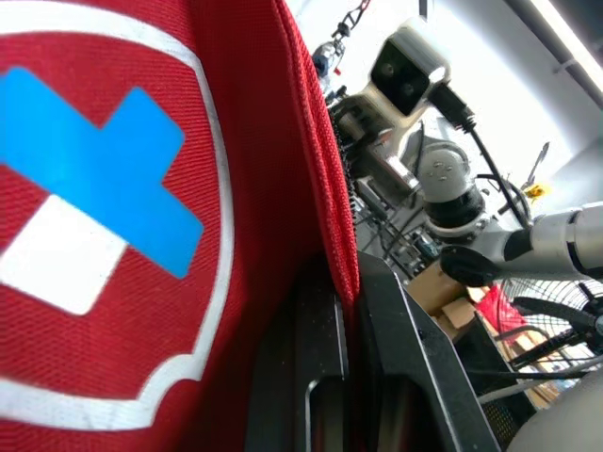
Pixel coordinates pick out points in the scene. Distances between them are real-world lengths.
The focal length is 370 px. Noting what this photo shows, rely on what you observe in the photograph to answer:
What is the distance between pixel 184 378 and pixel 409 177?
209mm

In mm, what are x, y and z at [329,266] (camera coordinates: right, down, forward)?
(5, 8, 76)

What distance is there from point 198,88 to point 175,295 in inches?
1.82

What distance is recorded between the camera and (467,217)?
1.164ft

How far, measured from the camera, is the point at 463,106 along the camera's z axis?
22.4 centimetres

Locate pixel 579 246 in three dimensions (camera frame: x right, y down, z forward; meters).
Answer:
(0.230, 0.014, 0.308)

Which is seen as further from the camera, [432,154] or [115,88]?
[432,154]

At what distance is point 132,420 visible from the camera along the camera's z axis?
0.064m

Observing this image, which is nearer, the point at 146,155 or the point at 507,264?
the point at 146,155

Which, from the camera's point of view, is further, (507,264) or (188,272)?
(507,264)

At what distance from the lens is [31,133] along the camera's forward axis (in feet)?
0.181

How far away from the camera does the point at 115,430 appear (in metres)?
0.062

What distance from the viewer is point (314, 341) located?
0.062 m

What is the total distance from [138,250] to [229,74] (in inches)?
1.85

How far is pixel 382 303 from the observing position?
0.222 ft

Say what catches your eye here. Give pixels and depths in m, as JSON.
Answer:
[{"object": "white-rimmed shield badge", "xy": [94, 187], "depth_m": 0.063}]

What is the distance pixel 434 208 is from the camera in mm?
359

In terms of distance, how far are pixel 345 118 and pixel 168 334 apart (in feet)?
0.687
